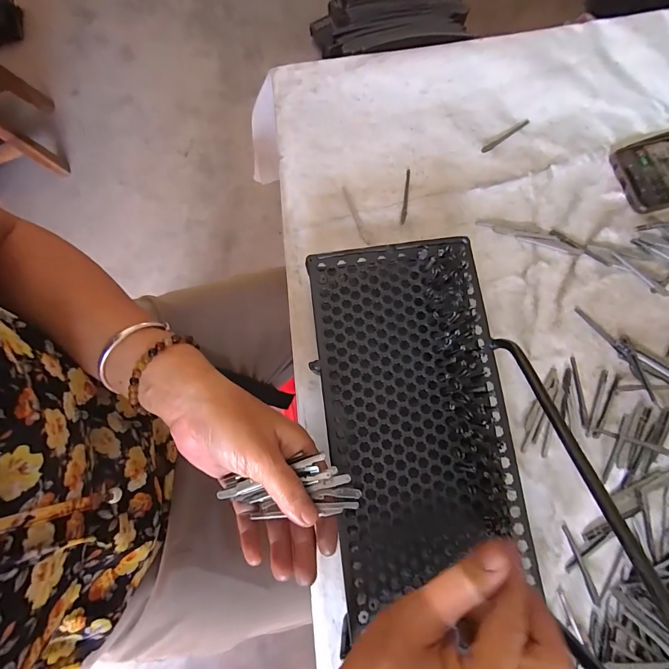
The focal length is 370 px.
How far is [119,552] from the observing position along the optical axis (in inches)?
11.83

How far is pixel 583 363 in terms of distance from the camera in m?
0.36

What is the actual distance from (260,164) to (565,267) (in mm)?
465

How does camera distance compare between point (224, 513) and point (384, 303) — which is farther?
point (224, 513)

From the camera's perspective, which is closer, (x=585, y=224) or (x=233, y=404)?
(x=233, y=404)

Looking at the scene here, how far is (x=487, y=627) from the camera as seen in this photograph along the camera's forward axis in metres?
0.19

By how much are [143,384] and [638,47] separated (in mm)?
639

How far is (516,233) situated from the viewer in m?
0.39

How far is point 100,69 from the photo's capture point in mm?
1162

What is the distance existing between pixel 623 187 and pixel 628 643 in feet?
1.42

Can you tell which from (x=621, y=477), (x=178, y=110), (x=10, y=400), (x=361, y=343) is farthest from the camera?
(x=178, y=110)

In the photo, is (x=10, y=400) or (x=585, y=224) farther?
(x=585, y=224)

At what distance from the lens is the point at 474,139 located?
410 millimetres

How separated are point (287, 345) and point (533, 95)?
16.65 inches

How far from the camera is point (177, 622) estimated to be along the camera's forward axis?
361mm

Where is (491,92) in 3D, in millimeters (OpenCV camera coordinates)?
(182, -282, 428)

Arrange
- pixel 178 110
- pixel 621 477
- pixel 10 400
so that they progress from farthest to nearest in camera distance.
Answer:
pixel 178 110
pixel 621 477
pixel 10 400

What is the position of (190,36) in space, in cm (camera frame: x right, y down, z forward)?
(-47.8, -98.9, 122.1)

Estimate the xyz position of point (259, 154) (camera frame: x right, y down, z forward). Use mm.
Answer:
(-117, -281, 574)

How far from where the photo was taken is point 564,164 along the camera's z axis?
0.41m

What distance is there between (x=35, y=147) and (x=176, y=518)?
1.16 meters

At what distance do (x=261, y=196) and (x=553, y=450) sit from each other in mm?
961

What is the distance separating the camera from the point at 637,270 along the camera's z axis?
14.94 inches
